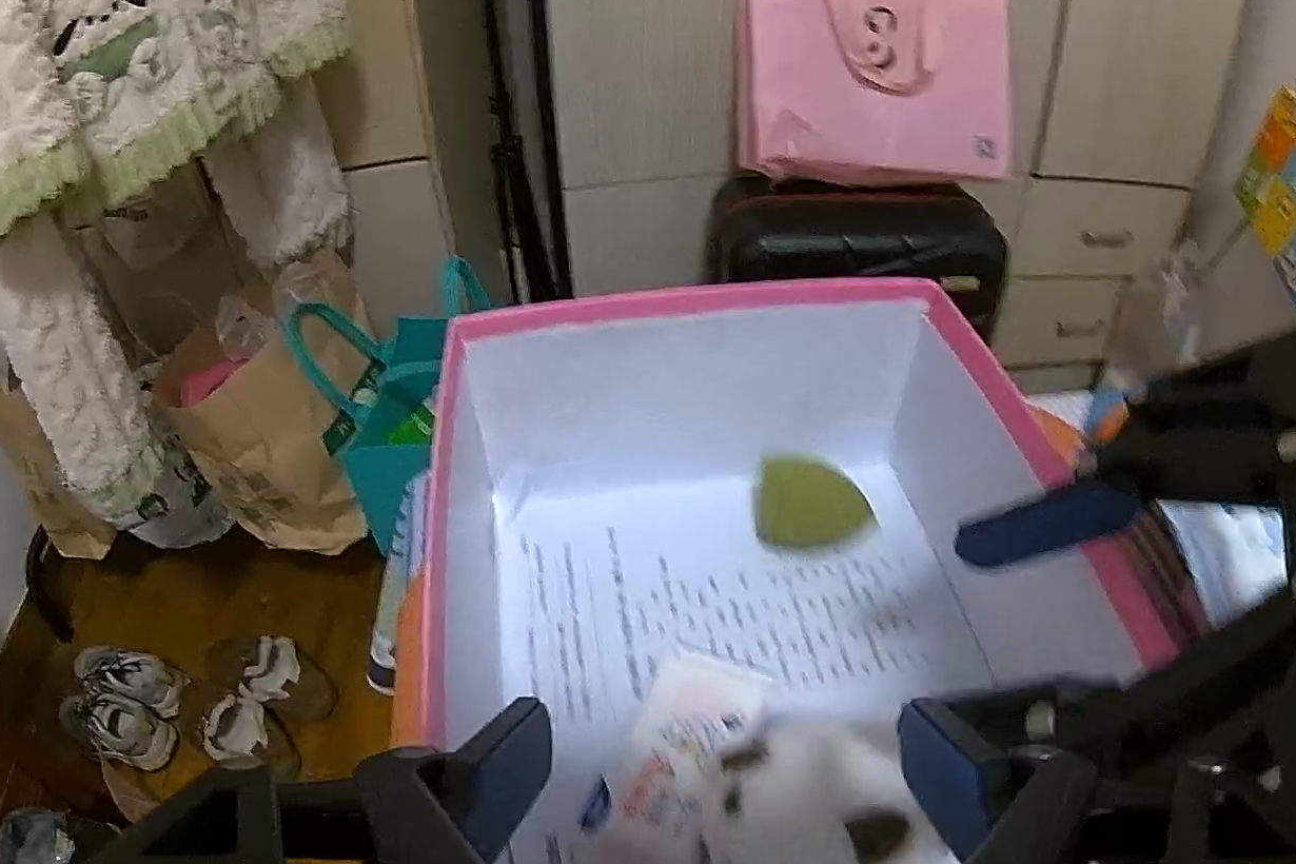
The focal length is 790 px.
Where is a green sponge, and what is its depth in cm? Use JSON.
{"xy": [805, 504], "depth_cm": 35.7}
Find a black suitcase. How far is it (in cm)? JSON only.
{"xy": [800, 228], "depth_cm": 84.4}
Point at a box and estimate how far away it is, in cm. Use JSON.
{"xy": [606, 432], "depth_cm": 34.7}
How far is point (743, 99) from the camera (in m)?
0.816
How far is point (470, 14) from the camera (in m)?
0.930
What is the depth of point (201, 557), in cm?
116.1
